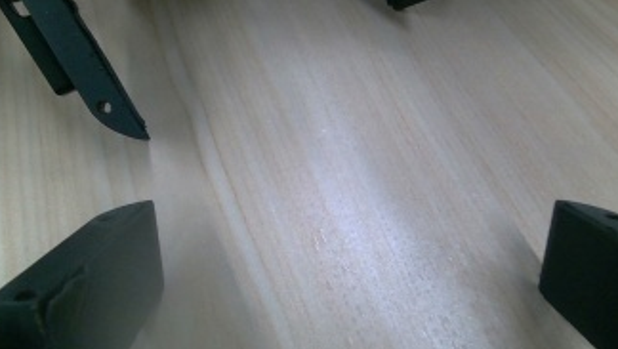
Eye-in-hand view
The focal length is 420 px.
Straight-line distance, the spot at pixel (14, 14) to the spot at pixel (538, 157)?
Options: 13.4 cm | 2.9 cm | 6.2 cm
13.4 cm
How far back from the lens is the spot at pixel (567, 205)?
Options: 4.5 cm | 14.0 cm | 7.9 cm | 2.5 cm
7.9 cm
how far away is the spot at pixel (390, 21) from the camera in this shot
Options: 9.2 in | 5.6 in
5.6 in
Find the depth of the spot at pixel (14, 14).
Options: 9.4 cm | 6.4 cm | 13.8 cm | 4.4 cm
9.4 cm
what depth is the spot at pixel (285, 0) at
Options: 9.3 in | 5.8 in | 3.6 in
5.8 in
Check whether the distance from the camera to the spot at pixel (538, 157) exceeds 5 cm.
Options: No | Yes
Yes
